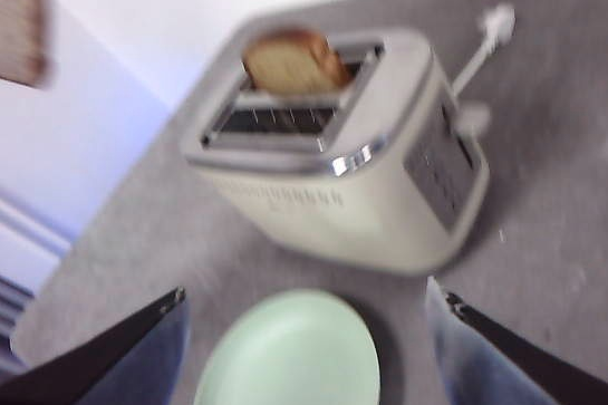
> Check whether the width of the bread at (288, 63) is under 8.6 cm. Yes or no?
yes
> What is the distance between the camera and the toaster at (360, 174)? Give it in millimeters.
Looks like 366 mm.
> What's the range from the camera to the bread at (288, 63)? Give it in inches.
Depth: 17.5 in.
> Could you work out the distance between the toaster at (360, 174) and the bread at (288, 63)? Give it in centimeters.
Somewhere around 14.2 cm.
